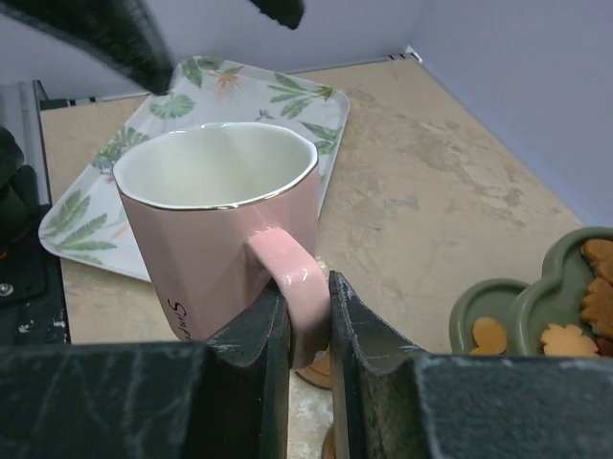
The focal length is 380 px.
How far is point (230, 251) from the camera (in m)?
0.13
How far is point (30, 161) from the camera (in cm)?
49.6
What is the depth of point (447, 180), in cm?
59.3
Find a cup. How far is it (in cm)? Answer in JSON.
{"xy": [217, 196], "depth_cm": 17.9}
